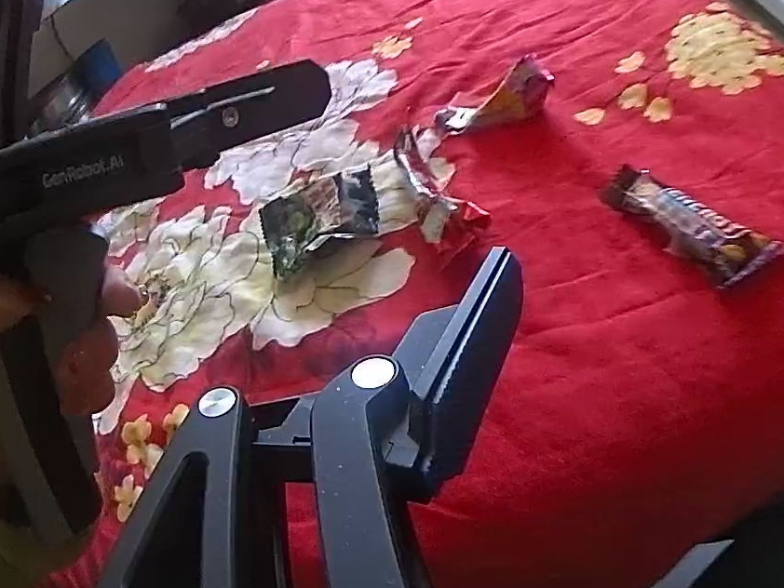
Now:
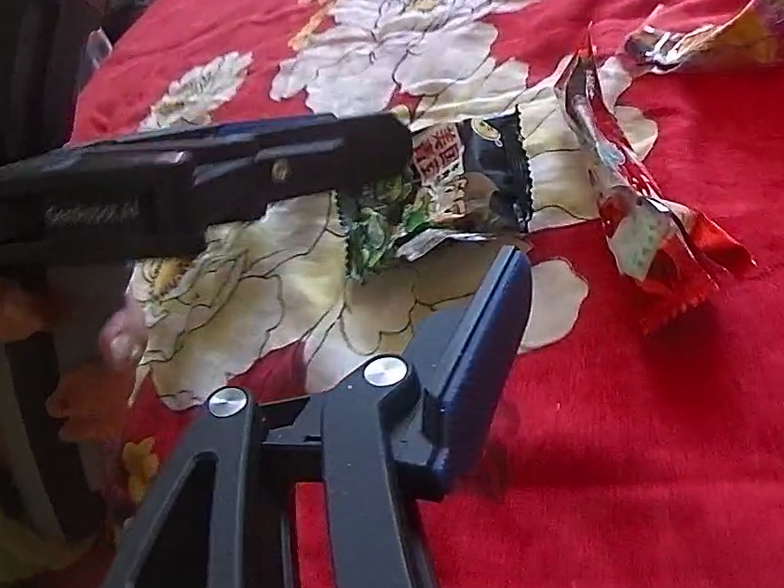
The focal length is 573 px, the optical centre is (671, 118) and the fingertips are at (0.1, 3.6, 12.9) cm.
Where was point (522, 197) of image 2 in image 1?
[374, 213]
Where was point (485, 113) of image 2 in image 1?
[353, 175]
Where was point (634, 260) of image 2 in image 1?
[433, 233]
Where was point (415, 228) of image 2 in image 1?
[313, 238]
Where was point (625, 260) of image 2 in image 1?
[429, 235]
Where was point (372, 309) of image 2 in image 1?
[291, 294]
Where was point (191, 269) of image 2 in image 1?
[165, 301]
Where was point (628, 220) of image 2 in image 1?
[430, 212]
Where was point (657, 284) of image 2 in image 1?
[445, 244]
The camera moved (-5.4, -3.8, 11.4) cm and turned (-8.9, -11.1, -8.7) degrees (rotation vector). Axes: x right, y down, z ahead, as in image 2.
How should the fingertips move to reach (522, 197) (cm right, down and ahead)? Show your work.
Match in image 1: (374, 213)
Lens distortion: significant, but it mostly cancels in the depth
Corrected for the turn = (374, 213) rotated by (8.9, 11.1, 8.7) degrees = (502, 85)
Shift in y = 85 - 197 = -112 px
Pixels from centre = 85 - 118 = -33 px
Depth = (focal length · move down - pixels from centre · move ahead) / shift = (573 · (-3.8) - (-33) · 11.4) / (-112) = (-2177.4 - (-376.2)) / (-112) = -1801.2 / (-112) = 16.1 cm
Right of the camera = (x - centre x) · depth / focal length = (522 - 671) · 16.1 / 573 = -4.2 cm
Down from the camera = (y - centre y) · depth / focal length = (197 - 118) · 16.1 / 573 = 2.2 cm
Offset = (right, down, depth) - fingertips = (-4.2, 2.2, 16.1) - (0.1, 3.6, 12.9) = (-4.3, -1.4, 3.2) cm
Between the fingers? no
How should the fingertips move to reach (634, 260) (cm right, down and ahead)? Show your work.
Match in image 1: (433, 233)
Lens distortion: significant, but it mostly cancels in the depth
Corrected for the turn = (433, 233) rotated by (8.9, 11.1, 8.7) degrees = (550, 112)
Shift in y = 112 - 260 = -148 px
Pixels from centre = 112 - 118 = -6 px
Depth = (focal length · move down - pixels from centre · move ahead) / shift = (573 · (-3.8) - (-6) · 11.4) / (-148) = (-2177.4 - (-68.4)) / (-148) = -2109 / (-148) = 14.2 cm
Right of the camera = (x - centre x) · depth / focal length = (634 - 671) · 14.2 / 573 = -0.9 cm
Down from the camera = (y - centre y) · depth / focal length = (260 - 118) · 14.2 / 573 = 3.5 cm
Offset = (right, down, depth) - fingertips = (-0.9, 3.5, 14.2) - (0.1, 3.6, 12.9) = (-1.0, -0.1, 1.3) cm
Between the fingers? maybe
